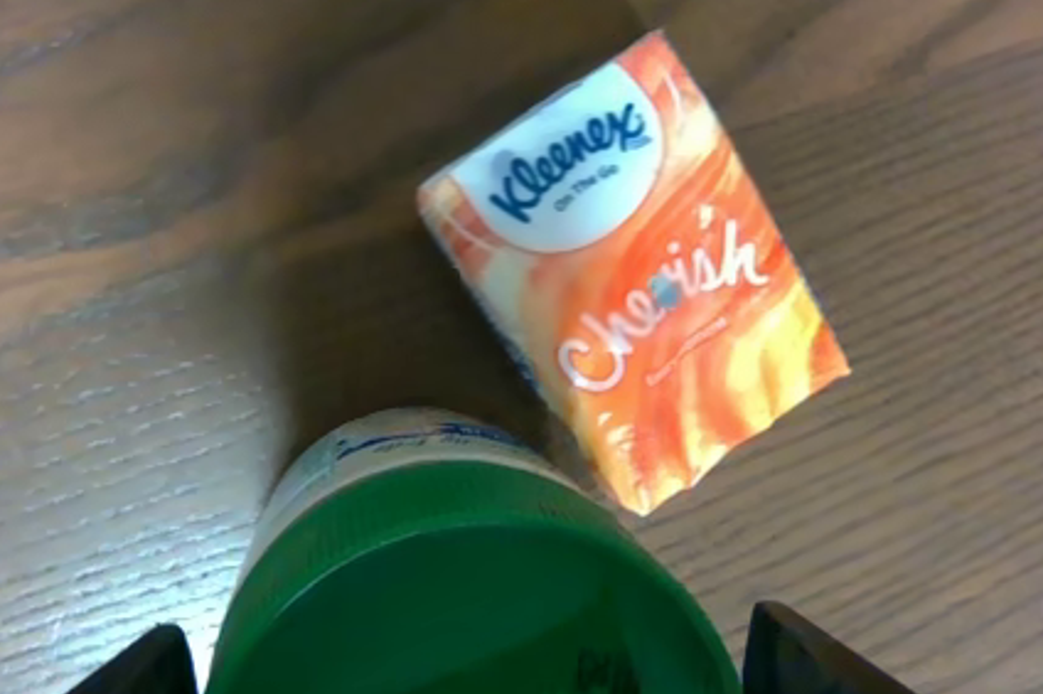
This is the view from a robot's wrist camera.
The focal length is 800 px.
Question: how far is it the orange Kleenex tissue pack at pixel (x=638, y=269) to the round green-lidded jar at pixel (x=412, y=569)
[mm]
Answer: 80 mm.

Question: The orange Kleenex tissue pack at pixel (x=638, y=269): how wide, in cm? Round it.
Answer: 5 cm.

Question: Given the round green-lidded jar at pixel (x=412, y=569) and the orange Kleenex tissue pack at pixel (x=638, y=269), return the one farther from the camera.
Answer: The orange Kleenex tissue pack.

